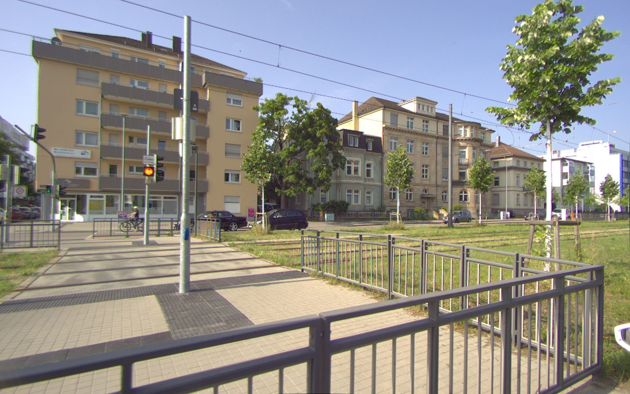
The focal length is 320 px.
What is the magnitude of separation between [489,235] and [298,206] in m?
28.9

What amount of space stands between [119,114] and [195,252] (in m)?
26.2

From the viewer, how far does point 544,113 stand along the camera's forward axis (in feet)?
18.9

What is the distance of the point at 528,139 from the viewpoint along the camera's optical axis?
6.58 meters

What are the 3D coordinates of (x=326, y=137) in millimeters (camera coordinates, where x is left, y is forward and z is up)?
(-1136, 41082, 7598)

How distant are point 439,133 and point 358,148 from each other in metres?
18.6

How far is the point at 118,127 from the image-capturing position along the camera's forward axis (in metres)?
31.4

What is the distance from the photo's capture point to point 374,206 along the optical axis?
48109 millimetres

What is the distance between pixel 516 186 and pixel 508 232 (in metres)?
57.2

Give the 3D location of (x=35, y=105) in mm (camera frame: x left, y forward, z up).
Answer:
(24631, 28237, 7883)

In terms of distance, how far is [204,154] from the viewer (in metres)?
34.0

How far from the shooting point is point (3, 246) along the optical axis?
416 inches

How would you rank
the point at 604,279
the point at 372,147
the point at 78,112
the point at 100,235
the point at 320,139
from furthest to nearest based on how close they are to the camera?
the point at 372,147 > the point at 320,139 > the point at 78,112 > the point at 100,235 > the point at 604,279

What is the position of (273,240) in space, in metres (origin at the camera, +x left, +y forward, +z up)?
(1.90, 14.06, -1.70)

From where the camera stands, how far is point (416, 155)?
52753 millimetres

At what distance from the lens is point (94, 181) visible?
30355 millimetres

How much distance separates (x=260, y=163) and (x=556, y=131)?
1405cm

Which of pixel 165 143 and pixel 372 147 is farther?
pixel 372 147

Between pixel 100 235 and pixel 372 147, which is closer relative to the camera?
pixel 100 235

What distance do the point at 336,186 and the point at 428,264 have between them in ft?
117

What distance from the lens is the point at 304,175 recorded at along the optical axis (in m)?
38.6

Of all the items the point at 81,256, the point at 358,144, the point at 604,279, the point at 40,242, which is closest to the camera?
the point at 604,279
